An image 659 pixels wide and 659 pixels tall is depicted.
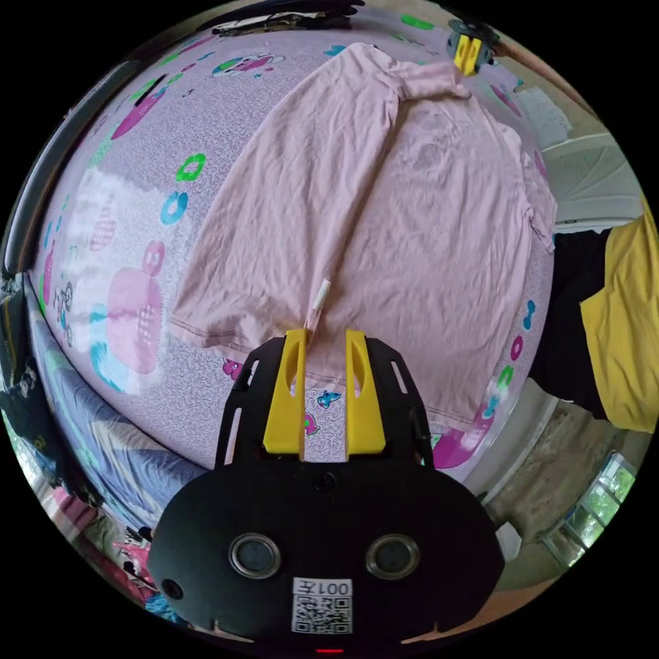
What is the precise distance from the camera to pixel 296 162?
6.64 inches

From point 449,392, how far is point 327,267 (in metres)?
0.237

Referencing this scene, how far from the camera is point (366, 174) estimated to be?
0.596 feet

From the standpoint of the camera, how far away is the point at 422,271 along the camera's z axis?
21.2cm

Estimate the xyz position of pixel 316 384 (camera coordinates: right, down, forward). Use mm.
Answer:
(-22, 60, 226)

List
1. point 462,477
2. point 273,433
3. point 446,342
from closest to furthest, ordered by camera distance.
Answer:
1. point 273,433
2. point 446,342
3. point 462,477

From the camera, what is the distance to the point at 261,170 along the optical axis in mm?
168

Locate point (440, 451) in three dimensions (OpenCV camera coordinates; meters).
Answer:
(0.189, 0.208, 0.274)

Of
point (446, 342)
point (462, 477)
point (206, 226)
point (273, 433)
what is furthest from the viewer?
point (462, 477)

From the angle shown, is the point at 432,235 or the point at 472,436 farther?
the point at 472,436

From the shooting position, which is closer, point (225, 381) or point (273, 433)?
point (273, 433)

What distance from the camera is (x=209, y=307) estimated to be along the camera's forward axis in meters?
0.191

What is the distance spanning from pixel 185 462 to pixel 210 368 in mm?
196

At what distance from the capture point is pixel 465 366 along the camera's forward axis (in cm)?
23.6

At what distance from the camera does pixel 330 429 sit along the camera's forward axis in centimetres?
24.0

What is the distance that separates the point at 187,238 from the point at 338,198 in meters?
0.187

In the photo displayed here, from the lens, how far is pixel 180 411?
0.218 meters

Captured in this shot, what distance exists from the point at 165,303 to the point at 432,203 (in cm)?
36.4

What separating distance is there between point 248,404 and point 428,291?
225 millimetres

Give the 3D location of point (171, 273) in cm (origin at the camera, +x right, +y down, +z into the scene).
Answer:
(-20.2, -7.6, 18.2)

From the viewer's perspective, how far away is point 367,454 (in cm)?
6.1

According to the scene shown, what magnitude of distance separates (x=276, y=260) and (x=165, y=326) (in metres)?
0.173

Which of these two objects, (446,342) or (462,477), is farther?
(462,477)
